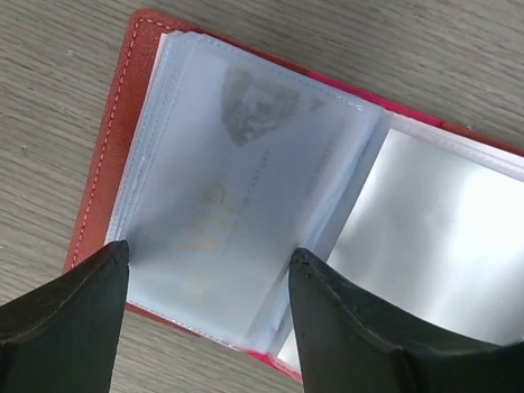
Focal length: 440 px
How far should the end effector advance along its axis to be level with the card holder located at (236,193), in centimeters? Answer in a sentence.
The fingertips would draw even with the card holder located at (236,193) after a forward move of 1.3 centimeters.
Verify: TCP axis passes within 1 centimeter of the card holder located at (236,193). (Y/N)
N
